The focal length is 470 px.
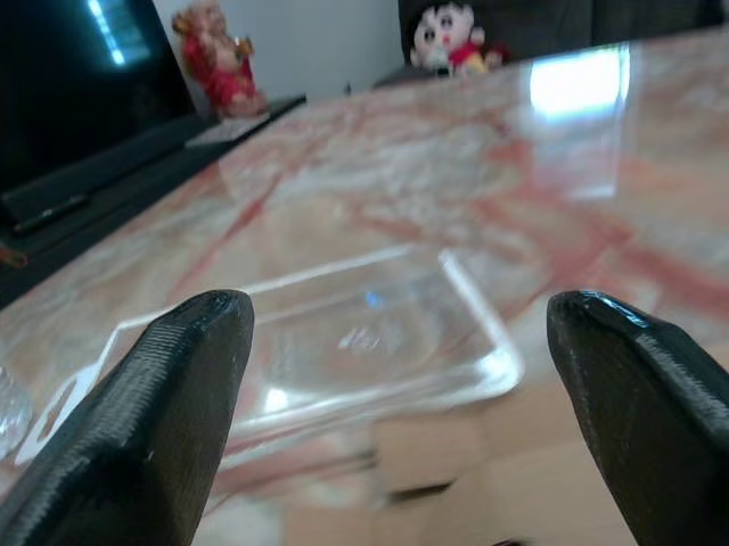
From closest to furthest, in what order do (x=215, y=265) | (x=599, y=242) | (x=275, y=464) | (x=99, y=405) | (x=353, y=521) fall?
1. (x=99, y=405)
2. (x=353, y=521)
3. (x=275, y=464)
4. (x=599, y=242)
5. (x=215, y=265)

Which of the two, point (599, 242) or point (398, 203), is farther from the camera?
point (398, 203)

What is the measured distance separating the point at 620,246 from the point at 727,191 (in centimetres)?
8.0

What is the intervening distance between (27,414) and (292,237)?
0.173m

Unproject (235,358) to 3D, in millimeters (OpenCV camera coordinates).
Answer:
(-28, 18, 94)

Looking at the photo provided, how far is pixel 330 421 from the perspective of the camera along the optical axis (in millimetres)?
163

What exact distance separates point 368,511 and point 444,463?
2.7cm

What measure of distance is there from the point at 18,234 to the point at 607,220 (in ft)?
3.456

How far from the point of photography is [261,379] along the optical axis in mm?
190

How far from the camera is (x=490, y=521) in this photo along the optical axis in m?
0.117

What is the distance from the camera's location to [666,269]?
198 mm

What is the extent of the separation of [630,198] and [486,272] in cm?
10.6

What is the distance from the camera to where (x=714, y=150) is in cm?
28.8

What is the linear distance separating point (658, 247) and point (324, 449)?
0.179 m

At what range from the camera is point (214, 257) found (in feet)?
1.020

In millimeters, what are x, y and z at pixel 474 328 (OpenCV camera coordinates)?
(43, 23, 188)

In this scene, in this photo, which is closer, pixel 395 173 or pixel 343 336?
pixel 343 336

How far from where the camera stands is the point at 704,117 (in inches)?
13.41

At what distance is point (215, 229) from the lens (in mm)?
359

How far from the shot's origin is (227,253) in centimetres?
31.4

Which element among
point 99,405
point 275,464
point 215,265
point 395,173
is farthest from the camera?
point 395,173

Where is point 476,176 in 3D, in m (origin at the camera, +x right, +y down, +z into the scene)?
(0.077, -0.070, 0.330)

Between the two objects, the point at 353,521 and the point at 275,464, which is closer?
the point at 353,521
